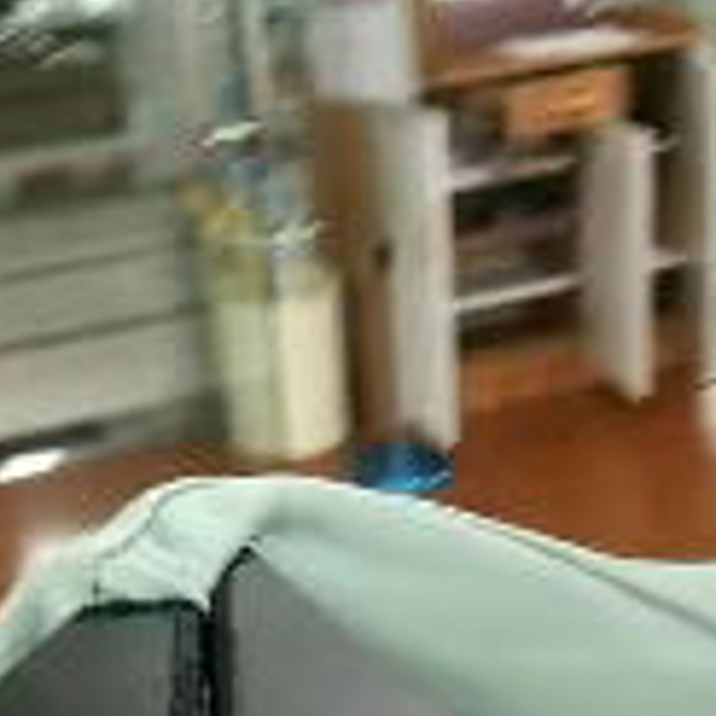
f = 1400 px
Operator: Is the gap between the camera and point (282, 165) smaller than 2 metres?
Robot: no
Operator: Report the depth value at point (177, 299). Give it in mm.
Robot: Along the camera's viewing axis, point (177, 299) is 3046 millimetres out.
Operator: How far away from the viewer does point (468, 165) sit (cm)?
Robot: Relative to the camera, point (468, 165) sits at a depth of 299.6 centimetres.
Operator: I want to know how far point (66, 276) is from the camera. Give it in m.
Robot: Point (66, 276) has a depth from the camera of 2.931 metres.
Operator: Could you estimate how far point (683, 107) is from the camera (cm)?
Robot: The depth of point (683, 107) is 313.3 centimetres.
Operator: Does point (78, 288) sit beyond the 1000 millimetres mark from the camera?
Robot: yes
